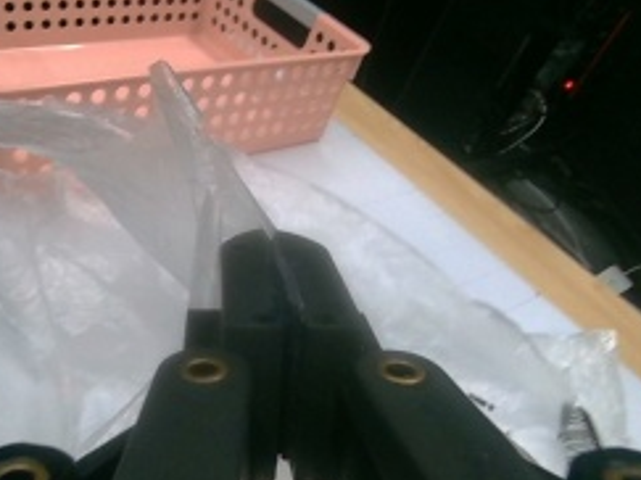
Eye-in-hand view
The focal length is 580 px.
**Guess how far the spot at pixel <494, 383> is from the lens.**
approximately 31 centimeters

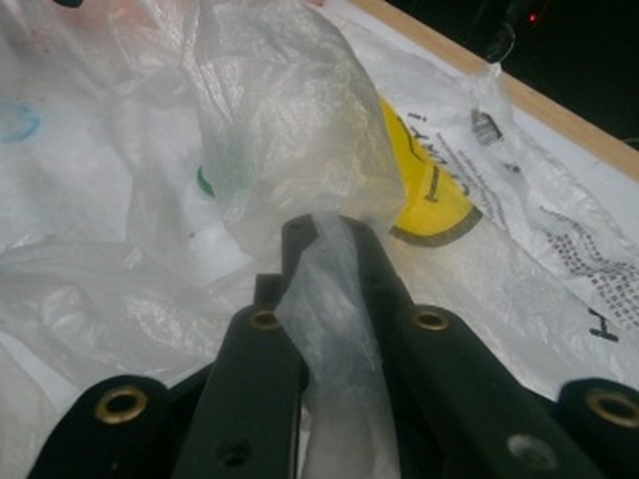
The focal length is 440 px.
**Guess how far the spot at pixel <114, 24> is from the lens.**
approximately 35 centimeters

